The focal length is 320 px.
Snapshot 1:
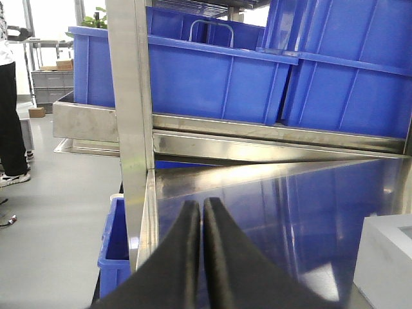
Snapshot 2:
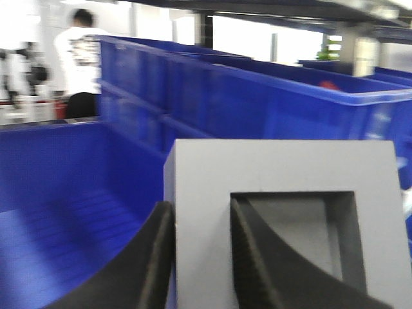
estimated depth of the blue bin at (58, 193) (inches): 27
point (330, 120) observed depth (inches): 19
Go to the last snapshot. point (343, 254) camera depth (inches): 5
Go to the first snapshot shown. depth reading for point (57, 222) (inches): 69
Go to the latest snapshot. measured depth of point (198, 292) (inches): 4
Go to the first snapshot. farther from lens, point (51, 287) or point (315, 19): point (51, 287)
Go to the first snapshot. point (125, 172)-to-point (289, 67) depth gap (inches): 5
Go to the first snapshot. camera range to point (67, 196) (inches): 79
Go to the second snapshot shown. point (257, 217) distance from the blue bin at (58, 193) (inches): 26
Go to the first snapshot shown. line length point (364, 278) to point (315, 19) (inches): 21
